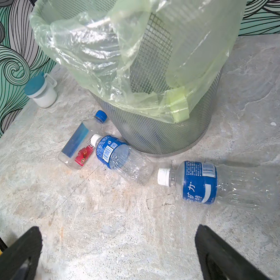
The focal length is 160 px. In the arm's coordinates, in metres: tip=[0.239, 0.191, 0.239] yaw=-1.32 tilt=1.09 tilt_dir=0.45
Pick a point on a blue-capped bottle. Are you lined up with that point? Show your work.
Blue-capped bottle: pixel (80, 140)
Spot straight below the gripper: (164, 248)
Offset right in the image: about -0.161 m
Offset up in the image: about 0.214 m
Image right, in the arm's axes = (cos(yaw), sin(yaw)) = (cos(-1.32), sin(-1.32)) = (0.248, -0.969)
Image up, in the arm's axes = (-sin(yaw), cos(yaw)) = (0.969, 0.248)
Move = offset right * image right + offset up * image up = -0.161 * (0.248, -0.969) + 0.214 * (0.969, 0.248) = (0.167, 0.209) m
New position = tip + move = (0.239, 0.191) + (0.167, 0.209) = (0.406, 0.400) m
Distance to move = sqrt(0.167^2 + 0.209^2) = 0.268 m
Lined up (within 0.02 m)? 0.268 >= 0.02, so no
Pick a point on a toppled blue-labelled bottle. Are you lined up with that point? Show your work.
Toppled blue-labelled bottle: pixel (205, 185)
Spot straight below the gripper: (164, 248)
Offset right in the image: about 0.080 m
Offset up in the image: about 0.074 m
Image right, in the arm's axes = (cos(yaw), sin(yaw)) = (cos(-1.32), sin(-1.32)) = (0.248, -0.969)
Image up, in the arm's axes = (-sin(yaw), cos(yaw)) = (0.969, 0.248)
Move = offset right * image right + offset up * image up = 0.080 * (0.248, -0.969) + 0.074 * (0.969, 0.248) = (0.092, -0.059) m
New position = tip + move = (0.239, 0.191) + (0.092, -0.059) = (0.331, 0.132) m
Distance to move = sqrt(0.092^2 + (-0.059)^2) = 0.109 m
Lined up (within 0.02 m)? 0.109 >= 0.02, so no
